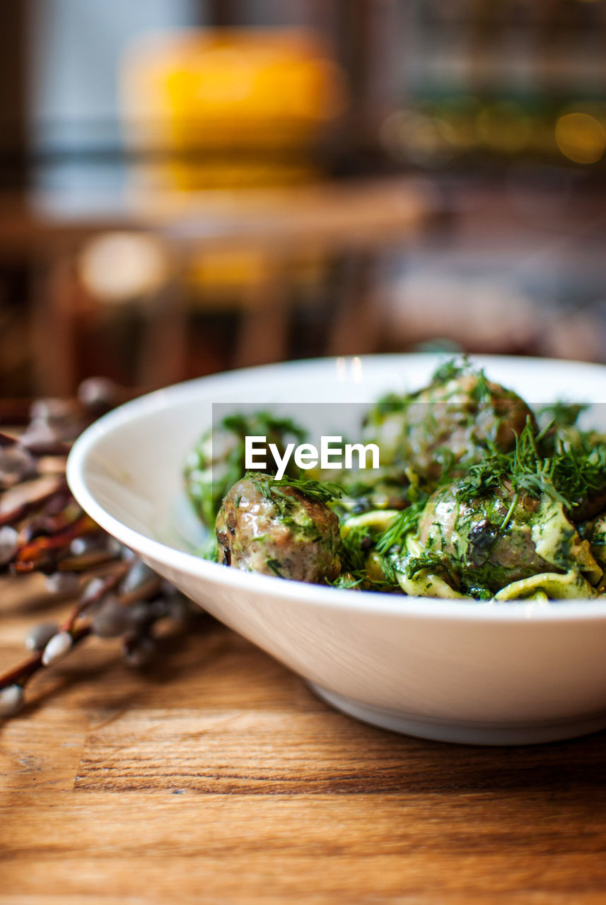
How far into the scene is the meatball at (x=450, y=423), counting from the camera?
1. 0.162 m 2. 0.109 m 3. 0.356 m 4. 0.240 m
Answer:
3
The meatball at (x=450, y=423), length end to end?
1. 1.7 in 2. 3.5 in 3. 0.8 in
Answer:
1
